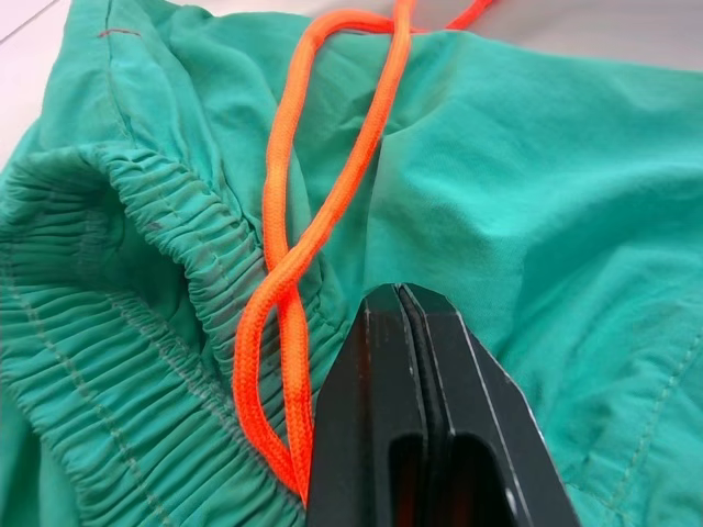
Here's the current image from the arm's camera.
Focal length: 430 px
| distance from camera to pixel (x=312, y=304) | 93 mm |
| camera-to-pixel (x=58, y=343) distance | 85 mm |
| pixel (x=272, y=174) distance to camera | 101 mm |
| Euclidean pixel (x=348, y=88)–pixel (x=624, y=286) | 84 mm |
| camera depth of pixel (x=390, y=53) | 117 mm |
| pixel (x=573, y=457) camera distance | 76 mm |
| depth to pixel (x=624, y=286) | 91 mm |
